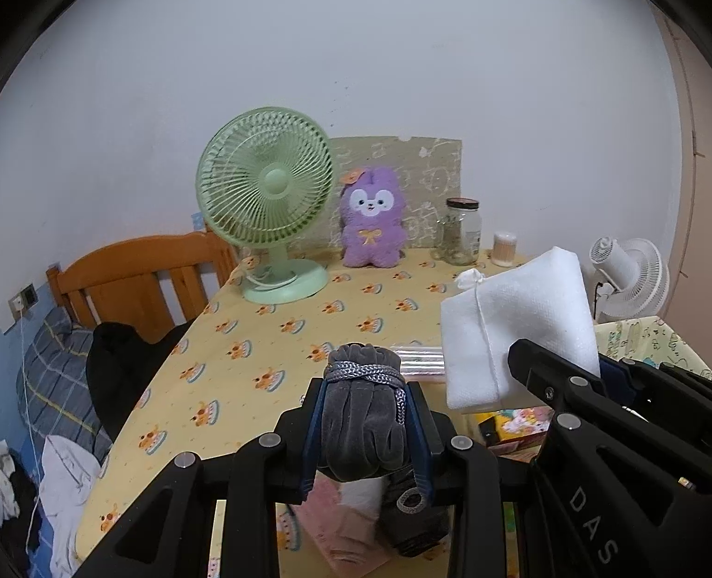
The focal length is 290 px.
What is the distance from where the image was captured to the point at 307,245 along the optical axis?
0.711m

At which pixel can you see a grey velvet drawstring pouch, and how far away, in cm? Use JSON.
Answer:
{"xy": [361, 420], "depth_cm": 9.7}

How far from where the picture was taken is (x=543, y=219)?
668mm

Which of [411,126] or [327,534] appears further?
[411,126]

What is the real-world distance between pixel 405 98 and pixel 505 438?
0.675 meters

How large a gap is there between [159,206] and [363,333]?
67.2 centimetres

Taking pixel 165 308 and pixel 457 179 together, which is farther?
pixel 165 308

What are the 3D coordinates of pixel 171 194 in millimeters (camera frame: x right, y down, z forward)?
(-492, -265, 624)

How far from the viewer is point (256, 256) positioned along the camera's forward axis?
712 mm

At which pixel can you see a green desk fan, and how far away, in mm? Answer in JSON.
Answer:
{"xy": [266, 198], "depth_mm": 375}

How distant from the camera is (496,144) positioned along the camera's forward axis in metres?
0.590

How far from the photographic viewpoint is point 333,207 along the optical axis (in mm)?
671

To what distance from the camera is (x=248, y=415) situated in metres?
0.271

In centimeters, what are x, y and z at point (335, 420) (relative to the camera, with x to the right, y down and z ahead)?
(-0.8, 4.9, 9.8)

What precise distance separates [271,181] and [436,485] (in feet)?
1.285

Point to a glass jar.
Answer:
(461,231)

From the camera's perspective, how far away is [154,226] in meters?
0.655

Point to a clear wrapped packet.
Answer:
(417,360)

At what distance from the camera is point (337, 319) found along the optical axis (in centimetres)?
43.7

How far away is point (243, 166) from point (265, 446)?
383mm

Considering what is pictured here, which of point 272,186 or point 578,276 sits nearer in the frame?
point 578,276

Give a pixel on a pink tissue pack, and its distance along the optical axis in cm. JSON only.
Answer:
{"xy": [345, 522], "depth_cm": 14.5}

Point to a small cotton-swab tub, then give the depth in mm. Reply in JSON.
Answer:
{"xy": [505, 248], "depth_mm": 581}
